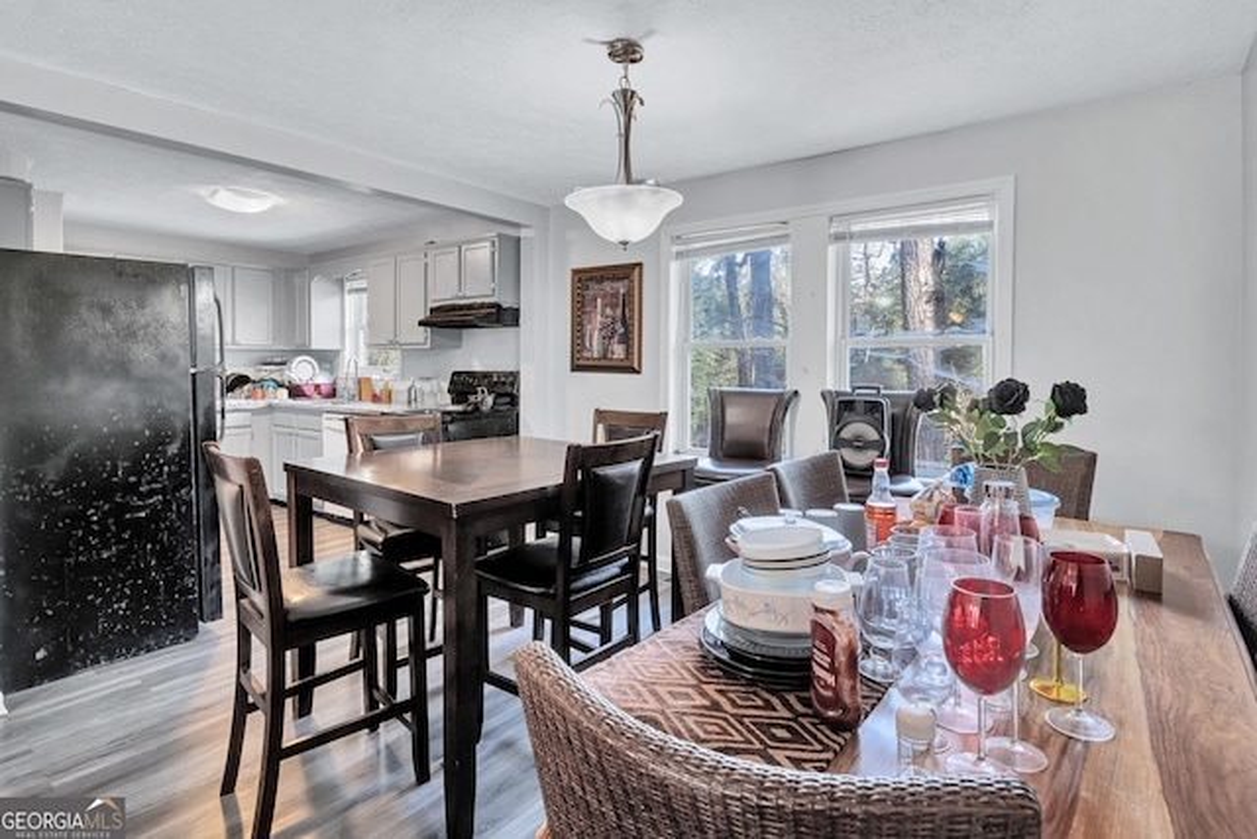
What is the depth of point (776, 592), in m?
0.959
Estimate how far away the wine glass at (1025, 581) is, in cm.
84.0
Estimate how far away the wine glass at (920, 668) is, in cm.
87.9
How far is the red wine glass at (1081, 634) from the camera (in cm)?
79.1
